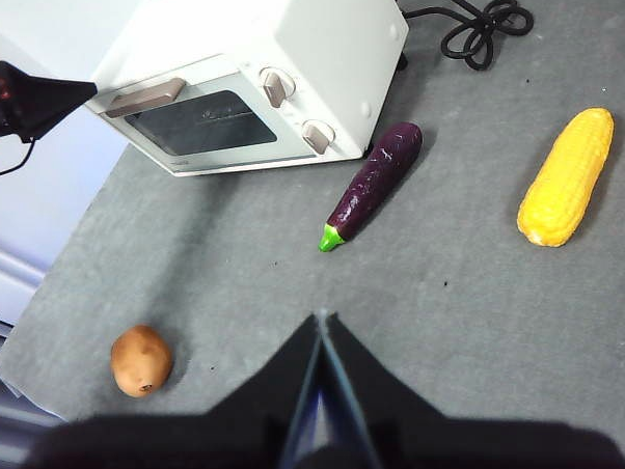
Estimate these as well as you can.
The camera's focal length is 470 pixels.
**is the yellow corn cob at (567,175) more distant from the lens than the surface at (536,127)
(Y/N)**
N

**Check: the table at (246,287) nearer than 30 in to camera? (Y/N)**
Y

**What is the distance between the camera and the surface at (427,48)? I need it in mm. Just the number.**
605

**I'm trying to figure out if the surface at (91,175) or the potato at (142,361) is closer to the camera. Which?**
potato at (142,361)

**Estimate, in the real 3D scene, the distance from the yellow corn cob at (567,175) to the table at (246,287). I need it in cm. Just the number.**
36.0

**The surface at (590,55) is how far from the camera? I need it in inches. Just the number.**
17.9

